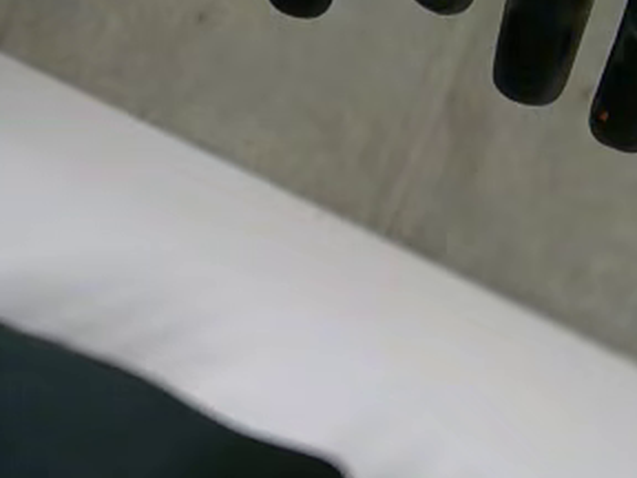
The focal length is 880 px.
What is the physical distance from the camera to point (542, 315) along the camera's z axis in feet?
2.101

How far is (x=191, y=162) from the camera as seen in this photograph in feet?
2.316

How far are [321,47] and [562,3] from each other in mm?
551

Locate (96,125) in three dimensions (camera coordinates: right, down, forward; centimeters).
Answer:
(-18.2, -9.2, 71.8)

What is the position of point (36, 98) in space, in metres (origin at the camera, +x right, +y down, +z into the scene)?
(-0.235, -0.116, 0.730)

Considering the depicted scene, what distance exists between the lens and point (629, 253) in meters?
0.608

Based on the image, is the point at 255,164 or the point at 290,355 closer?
the point at 290,355

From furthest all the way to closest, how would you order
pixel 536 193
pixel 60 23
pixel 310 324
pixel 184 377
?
pixel 60 23, pixel 536 193, pixel 310 324, pixel 184 377

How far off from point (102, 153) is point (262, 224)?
138 mm

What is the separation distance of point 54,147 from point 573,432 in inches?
15.89

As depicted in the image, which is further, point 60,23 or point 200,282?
point 60,23

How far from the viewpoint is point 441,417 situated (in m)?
0.440

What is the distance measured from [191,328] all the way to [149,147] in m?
0.301

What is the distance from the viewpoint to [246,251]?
566 mm

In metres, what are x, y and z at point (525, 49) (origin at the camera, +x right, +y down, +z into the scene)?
(0.035, -0.032, 0.156)

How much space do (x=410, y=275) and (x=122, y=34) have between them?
34.1cm

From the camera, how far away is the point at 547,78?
16.1cm

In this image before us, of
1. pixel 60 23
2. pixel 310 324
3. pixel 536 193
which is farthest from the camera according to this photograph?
pixel 60 23

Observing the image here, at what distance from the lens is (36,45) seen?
81.4cm

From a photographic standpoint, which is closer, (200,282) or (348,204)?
(200,282)

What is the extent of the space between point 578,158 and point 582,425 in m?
0.205

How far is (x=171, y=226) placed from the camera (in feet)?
1.841

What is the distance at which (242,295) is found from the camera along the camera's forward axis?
50.0 cm
